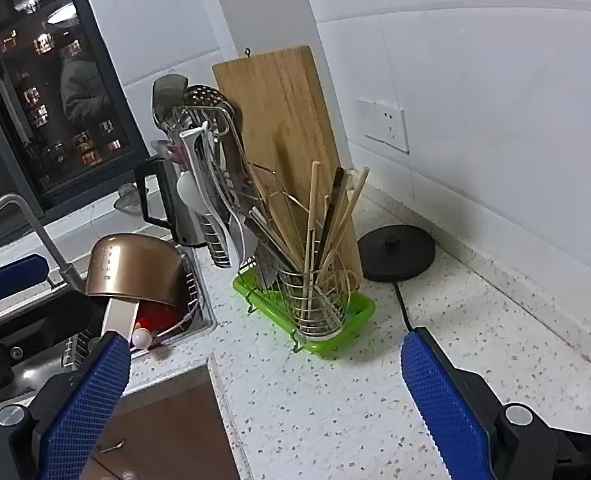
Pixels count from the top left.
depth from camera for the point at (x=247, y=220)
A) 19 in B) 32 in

A)

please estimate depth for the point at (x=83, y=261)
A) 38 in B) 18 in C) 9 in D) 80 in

A)

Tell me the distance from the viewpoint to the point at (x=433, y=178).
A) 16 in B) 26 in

B)

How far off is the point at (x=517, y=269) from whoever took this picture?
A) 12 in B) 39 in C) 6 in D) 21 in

D)

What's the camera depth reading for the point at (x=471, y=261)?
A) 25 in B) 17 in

A)

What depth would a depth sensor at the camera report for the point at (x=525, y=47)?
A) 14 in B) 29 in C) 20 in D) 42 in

A)

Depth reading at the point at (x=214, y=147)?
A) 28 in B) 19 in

B)

